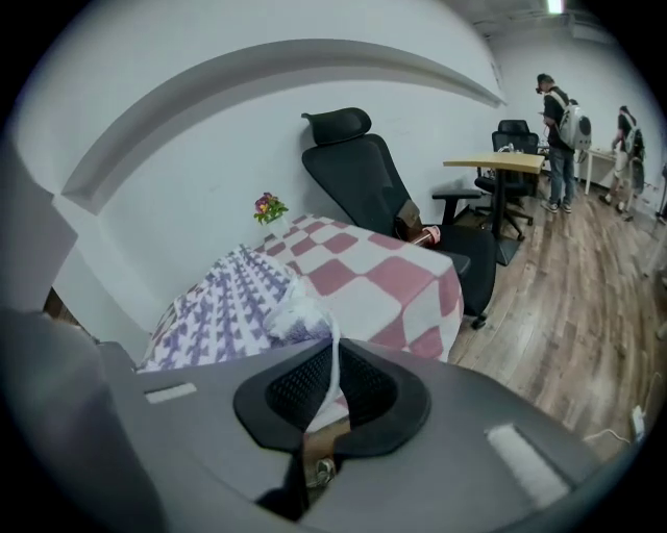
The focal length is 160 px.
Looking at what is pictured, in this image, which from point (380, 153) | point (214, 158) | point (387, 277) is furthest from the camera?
point (380, 153)

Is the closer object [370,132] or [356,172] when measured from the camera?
[356,172]

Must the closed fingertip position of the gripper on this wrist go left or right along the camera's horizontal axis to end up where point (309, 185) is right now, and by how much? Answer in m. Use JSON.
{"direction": "left", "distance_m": 0.114}

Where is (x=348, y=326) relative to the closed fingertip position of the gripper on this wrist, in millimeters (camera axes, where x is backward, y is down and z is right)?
(-69, 20, 23)

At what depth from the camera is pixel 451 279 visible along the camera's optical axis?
0.650 ft

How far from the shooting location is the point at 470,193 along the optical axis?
569 millimetres

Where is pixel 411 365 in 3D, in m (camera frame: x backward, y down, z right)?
(-0.067, 0.052, 0.039)

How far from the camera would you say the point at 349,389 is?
0.283 feet

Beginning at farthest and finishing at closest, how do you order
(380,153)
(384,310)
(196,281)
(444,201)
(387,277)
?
(444,201)
(380,153)
(196,281)
(387,277)
(384,310)

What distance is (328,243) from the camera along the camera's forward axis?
0.356 meters

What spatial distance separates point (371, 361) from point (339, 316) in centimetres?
11.8

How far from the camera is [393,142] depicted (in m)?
0.783

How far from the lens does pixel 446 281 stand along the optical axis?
190 millimetres

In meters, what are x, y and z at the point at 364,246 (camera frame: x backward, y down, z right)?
(-0.293, -0.034, 0.055)

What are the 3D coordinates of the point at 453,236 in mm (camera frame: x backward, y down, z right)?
(-655, -133, 580)

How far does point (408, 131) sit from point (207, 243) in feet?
4.311

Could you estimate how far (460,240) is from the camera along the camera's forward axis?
0.618 m

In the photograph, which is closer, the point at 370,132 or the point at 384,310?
the point at 384,310

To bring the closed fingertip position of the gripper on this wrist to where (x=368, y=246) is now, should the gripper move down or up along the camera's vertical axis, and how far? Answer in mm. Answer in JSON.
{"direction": "up", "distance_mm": 86}

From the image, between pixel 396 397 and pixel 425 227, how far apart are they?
0.896m

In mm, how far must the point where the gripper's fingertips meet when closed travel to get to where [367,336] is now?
71

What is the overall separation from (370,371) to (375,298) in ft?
0.418

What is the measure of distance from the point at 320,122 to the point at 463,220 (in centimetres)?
167.9

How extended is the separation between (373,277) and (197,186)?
0.743 meters

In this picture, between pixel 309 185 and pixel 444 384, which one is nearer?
pixel 444 384

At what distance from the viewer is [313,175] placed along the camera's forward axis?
19.90 inches

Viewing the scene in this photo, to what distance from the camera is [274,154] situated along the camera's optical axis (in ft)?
1.865
